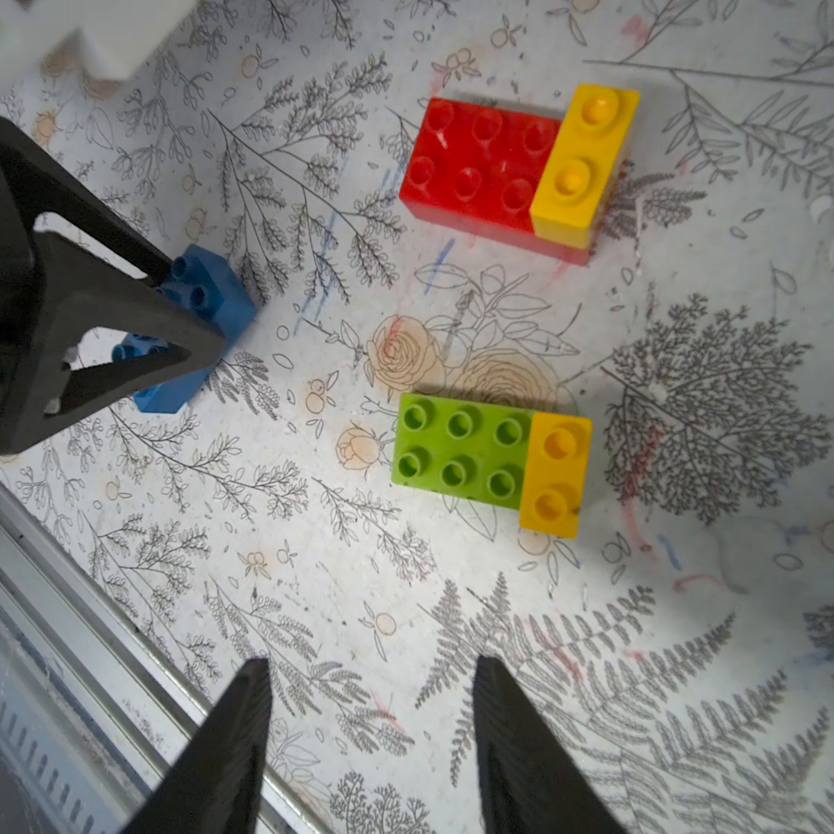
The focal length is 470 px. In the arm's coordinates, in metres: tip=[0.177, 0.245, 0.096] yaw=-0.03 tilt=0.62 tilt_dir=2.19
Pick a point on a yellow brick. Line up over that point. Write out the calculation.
Yellow brick: at (556, 474)
Spot straight below the gripper: (465, 569)
Offset right in the image ~ 0.032 m
Offset up in the image ~ 0.036 m
Image right, in the arm's axes = (cos(yaw), sin(yaw)) = (cos(-0.03), sin(-0.03)) = (1.000, -0.030)
Image up, in the arm's axes = (-sin(yaw), cos(yaw)) = (0.030, 1.000)
Move = offset right * image right + offset up * image up = 0.032 * (1.000, -0.030) + 0.036 * (0.030, 1.000) = (0.033, 0.035) m
Goal = tip + move = (0.177, 0.245) + (0.033, 0.035) = (0.210, 0.280) m
Distance to move = sqrt(0.033**2 + 0.035**2) = 0.048 m
Lined up to begin with (within 0.02 m)? 0.048 >= 0.02, so no
